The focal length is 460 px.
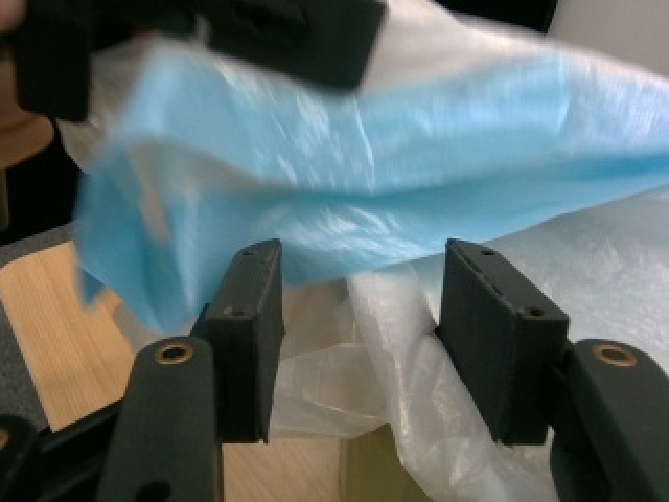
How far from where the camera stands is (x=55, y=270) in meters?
0.387

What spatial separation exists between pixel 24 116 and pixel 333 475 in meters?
0.241

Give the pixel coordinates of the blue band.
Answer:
(383, 178)

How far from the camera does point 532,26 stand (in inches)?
64.12

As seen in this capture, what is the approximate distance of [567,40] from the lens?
1.664 meters

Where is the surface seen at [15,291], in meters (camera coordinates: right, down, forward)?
(-0.262, 0.034, 0.365)

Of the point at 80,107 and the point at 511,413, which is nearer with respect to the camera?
the point at 511,413

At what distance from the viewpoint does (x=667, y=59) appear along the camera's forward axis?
146.7 cm

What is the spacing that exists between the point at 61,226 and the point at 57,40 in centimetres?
129.0

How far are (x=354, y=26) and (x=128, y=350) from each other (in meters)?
0.301

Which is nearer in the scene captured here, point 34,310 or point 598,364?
point 598,364

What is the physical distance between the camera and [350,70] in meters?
0.112

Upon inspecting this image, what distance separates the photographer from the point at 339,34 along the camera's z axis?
10.8 cm

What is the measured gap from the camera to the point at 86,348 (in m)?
0.328

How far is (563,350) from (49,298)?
0.395m

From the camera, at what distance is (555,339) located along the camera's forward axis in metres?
0.073

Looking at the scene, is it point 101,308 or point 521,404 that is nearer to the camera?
point 521,404

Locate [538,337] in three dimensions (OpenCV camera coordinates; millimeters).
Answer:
(33, 14, 73)
